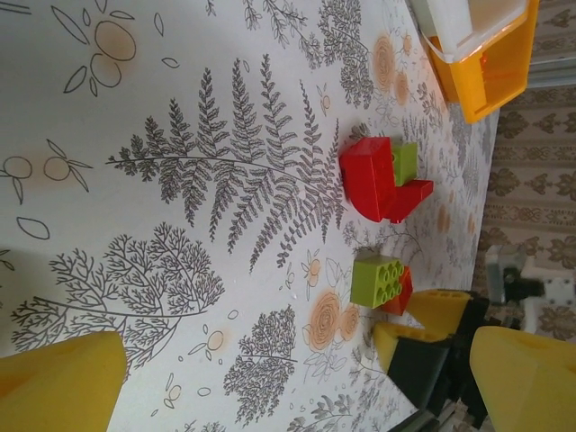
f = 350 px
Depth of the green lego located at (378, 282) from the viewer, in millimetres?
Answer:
Around 255 millimetres.
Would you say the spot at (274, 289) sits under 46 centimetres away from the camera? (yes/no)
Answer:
yes
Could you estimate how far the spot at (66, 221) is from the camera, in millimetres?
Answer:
The depth is 102 millimetres.
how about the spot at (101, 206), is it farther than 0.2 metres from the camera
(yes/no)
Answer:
no
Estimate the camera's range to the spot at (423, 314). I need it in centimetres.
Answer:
It's roughly 34.9 centimetres from the lens.
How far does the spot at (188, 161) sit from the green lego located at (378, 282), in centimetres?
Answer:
Around 17.3 centimetres.
